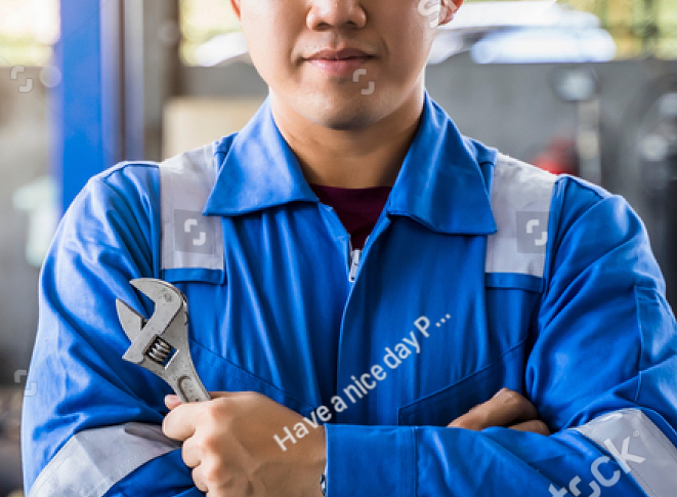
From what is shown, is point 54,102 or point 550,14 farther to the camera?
point 550,14

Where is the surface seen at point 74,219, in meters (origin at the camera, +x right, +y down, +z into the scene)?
(-0.31, -0.03, 1.51)

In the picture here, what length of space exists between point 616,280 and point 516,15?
5.91 metres

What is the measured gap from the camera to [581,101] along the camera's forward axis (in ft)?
23.0

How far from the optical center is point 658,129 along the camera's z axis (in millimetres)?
6876

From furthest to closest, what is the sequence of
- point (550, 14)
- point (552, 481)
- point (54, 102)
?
1. point (550, 14)
2. point (54, 102)
3. point (552, 481)

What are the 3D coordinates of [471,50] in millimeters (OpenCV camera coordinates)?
(715, -1076, 7208)

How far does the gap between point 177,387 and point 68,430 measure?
0.13 meters

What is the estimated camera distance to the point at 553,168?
6615 millimetres

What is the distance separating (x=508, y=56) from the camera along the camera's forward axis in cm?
718

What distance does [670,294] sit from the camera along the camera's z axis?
668 centimetres

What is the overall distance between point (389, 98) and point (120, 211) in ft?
1.10

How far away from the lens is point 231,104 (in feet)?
15.9

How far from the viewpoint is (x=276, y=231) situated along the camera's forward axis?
1507 millimetres

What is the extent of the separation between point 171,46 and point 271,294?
584 cm

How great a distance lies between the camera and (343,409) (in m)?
1.46

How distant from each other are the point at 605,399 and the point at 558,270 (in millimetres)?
153

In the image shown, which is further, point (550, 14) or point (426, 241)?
point (550, 14)

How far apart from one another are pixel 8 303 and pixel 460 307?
6387 millimetres

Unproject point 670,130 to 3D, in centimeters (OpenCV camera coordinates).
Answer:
(166, -59, 681)

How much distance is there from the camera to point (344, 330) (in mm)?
1456

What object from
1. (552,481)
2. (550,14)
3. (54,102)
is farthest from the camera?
(550,14)

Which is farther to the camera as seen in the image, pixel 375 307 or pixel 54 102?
pixel 54 102
